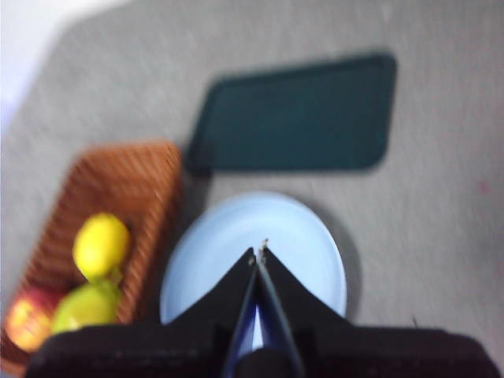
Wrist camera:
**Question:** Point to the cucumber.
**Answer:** No cucumber in view, so I can't say.

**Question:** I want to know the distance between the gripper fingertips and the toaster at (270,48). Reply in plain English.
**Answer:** I don't see any toaster in this image.

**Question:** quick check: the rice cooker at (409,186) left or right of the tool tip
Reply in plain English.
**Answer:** I don't see a rice cooker.

